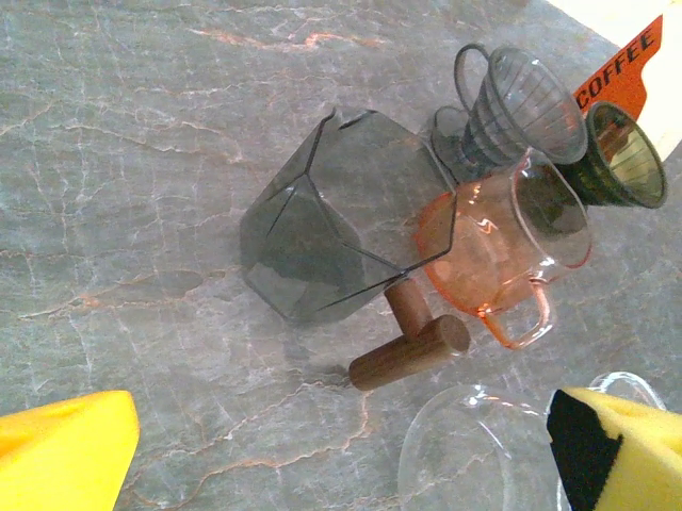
**Question:** From the camera's view, which side of the dark green cup at (626, 151) faces away from the wooden handle at (408, 356), right or left, so a sideways reach there won't hit the wooden handle at (408, 356)?
**Answer:** Right.

**Question:** If the wooden handle at (408, 356) should be pushed toward the dark green cup at (626, 151), do the fingers go on its right or left side in the camera image?
**Answer:** Left.

